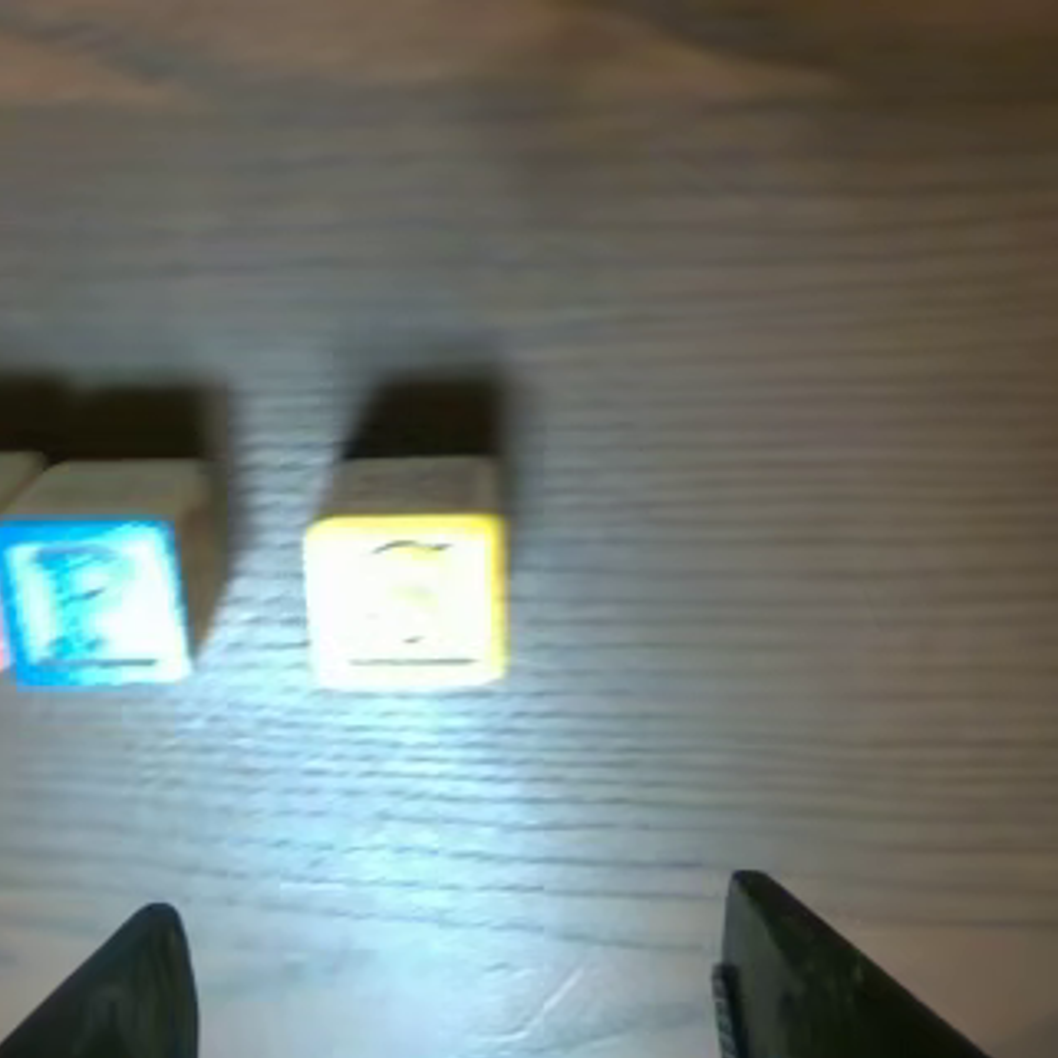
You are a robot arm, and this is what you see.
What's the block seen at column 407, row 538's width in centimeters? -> Side to side, the width of the block seen at column 407, row 538 is about 3 centimeters.
